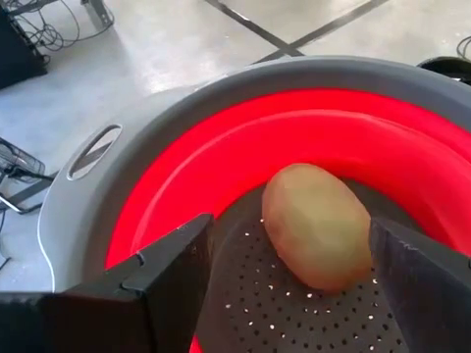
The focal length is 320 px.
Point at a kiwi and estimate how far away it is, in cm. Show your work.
Location: (316, 217)
Edges: (275, 176), (361, 279)
Apparent size = sqrt((361 - 275)**2 + (279 - 176)**2) = 134 px
Physical size ~ 6.8 cm
Depth = focal length * physical size / apparent size = 320 * 6.8 / 134 = 16.2 cm
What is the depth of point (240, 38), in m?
2.249
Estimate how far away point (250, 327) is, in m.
0.162
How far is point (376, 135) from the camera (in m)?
0.176
